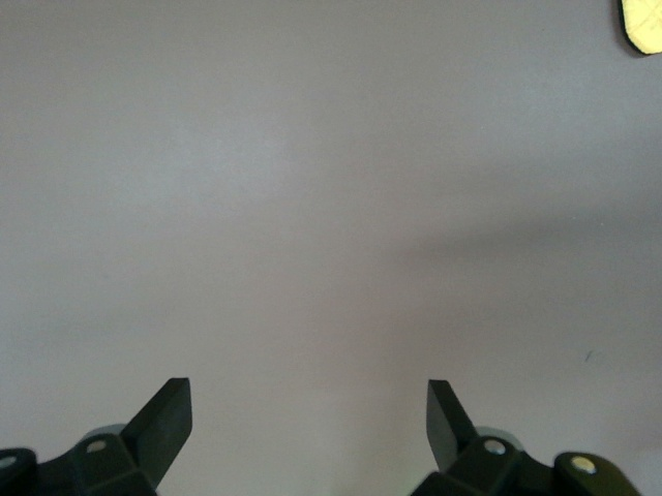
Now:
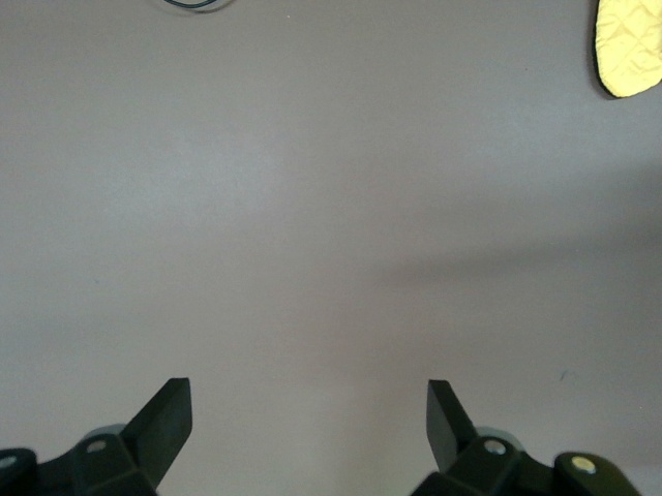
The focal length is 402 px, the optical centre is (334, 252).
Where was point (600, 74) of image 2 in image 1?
[627, 30]
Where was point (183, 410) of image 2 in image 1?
on the gripper
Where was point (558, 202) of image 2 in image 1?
[580, 173]
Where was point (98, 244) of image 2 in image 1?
[105, 238]
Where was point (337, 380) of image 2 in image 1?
[352, 367]
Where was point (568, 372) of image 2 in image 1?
[593, 352]
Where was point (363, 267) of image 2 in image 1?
[374, 251]
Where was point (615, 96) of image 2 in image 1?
[645, 53]
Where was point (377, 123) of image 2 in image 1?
[382, 99]
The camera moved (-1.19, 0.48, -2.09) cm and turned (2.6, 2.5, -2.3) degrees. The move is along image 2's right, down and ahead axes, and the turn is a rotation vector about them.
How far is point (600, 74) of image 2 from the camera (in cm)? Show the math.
Same point in image 1: (627, 30)
Lens distortion: small
Without the rotation = (627, 30) rotated by (-2.6, -2.5, 2.3) degrees = (603, 70)
Shift in y = 70 - 74 = -4 px, too small to triangulate
Depth ≈ 55.2 cm
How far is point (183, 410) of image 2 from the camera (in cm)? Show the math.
Same point in image 1: it moves with the camera, so can't triangulate
Depth ≈ 14.6 cm
